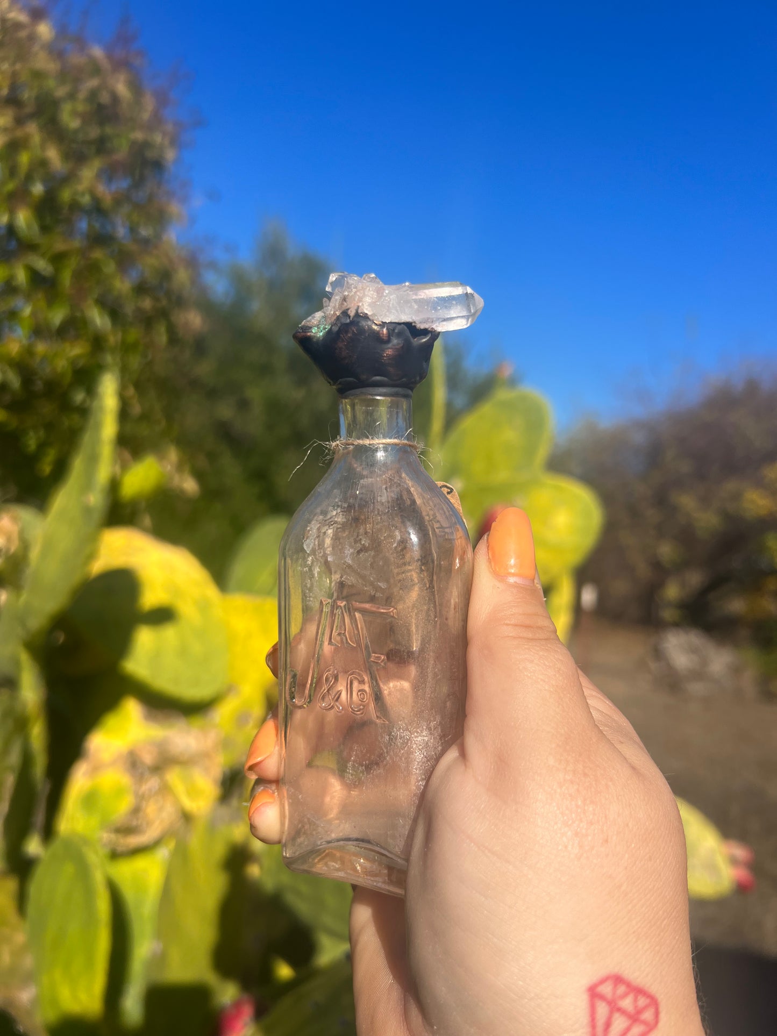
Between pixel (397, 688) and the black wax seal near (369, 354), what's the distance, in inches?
roughly 3.2 in
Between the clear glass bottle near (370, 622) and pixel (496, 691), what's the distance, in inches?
roughly 1.4 in
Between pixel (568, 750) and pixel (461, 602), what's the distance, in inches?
roughly 1.8 in
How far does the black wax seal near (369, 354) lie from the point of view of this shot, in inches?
It's roughly 8.9 in from the lens.
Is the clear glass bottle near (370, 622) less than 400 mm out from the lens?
yes
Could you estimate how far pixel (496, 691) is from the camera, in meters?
About 0.223 m from the camera.
